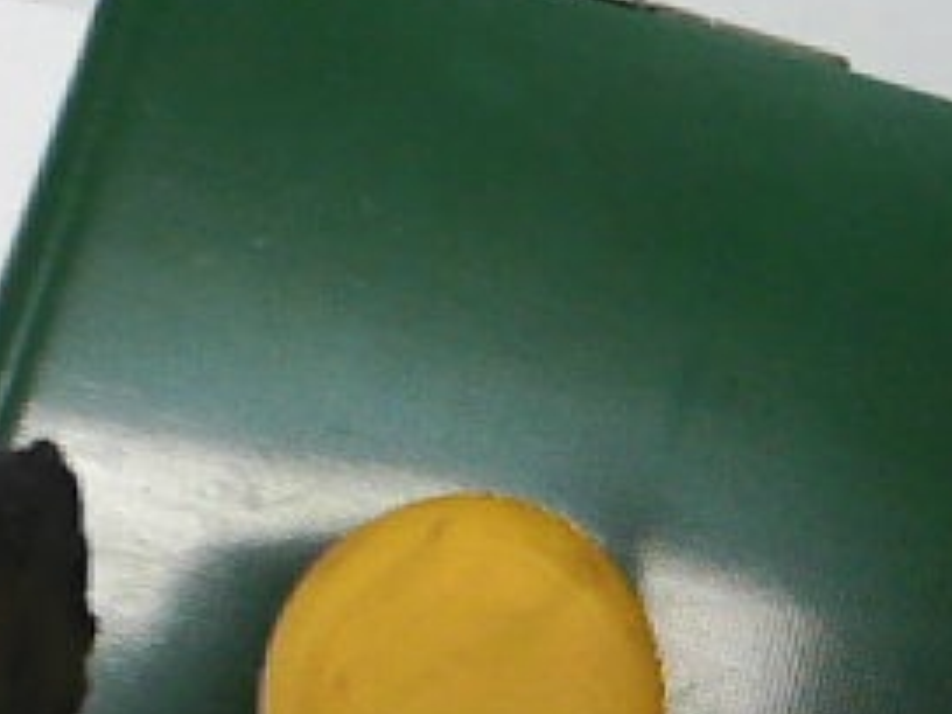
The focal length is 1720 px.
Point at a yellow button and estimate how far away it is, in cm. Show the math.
Pixel: (467, 677)
Edge pixels: (260, 708), (663, 708)
Span in the image = 663 - 260 = 403 px
True span ≈ 3.9 cm
Distance from the camera = focal length × true span / span in the image = 1720 × 3.9 / 403 = 16.6 cm
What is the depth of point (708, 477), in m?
0.248
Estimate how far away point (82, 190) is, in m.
0.248
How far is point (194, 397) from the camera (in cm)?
24.3
